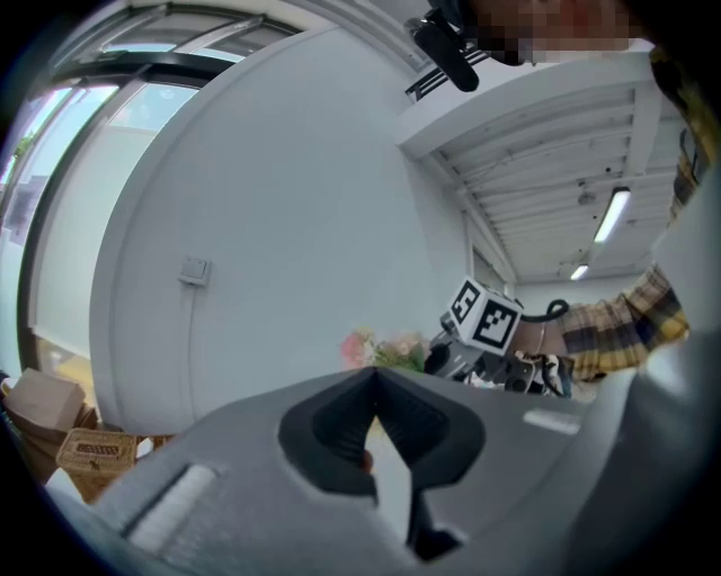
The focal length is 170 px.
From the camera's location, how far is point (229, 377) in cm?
42.6

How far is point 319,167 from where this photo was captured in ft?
2.191

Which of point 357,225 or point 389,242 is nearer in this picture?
point 357,225

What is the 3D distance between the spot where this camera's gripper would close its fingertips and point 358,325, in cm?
66.6

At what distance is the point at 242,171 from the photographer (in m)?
0.472

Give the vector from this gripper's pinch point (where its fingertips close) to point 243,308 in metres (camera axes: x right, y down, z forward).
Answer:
(-0.404, 0.017, 0.373)

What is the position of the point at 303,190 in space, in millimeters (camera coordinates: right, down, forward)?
(-256, -400, 624)

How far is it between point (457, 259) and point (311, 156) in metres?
1.516

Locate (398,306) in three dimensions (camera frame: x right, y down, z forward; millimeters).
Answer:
(185, 110, 945)

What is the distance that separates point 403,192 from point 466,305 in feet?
3.592

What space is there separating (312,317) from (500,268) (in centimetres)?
426.0

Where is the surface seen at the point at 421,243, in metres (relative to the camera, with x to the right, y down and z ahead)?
(0.396, -0.308, 1.140)

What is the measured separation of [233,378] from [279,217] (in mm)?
587

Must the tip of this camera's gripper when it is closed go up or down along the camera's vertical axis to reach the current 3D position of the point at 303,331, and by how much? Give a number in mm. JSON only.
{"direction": "down", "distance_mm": 112}

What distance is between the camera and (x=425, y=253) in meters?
1.162

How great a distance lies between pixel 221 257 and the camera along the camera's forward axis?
1.457 ft

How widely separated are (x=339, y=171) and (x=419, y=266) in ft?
2.456

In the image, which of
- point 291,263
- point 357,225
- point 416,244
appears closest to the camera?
point 291,263

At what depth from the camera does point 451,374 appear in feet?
0.644

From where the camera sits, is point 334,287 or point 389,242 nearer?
point 334,287

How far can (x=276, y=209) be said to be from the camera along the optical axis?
0.558 meters

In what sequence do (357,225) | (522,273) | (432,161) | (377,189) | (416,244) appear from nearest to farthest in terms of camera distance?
(357,225) < (377,189) < (416,244) < (432,161) < (522,273)

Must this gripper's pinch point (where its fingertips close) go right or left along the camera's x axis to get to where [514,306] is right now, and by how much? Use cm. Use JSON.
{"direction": "right", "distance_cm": 16.3}

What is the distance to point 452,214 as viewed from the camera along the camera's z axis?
1569 millimetres

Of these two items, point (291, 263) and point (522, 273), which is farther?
point (522, 273)

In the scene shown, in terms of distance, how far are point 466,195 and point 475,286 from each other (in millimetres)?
2006

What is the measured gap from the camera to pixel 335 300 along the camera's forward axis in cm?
69.7
